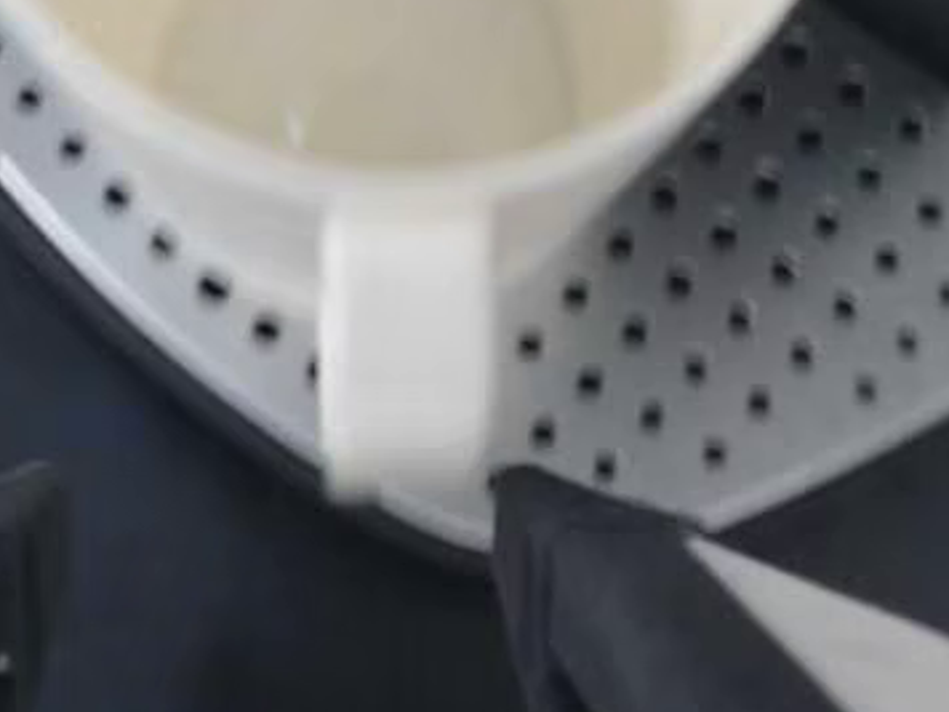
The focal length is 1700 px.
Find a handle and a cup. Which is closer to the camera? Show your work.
Handle: pixel (411, 289), depth: about 14.7 cm
Cup: pixel (382, 70), depth: about 22.8 cm
Compare the depths: 14.7 < 22.8
Closer to the camera: handle
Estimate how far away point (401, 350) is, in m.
0.149
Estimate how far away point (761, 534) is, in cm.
25.5
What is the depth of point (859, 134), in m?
0.228
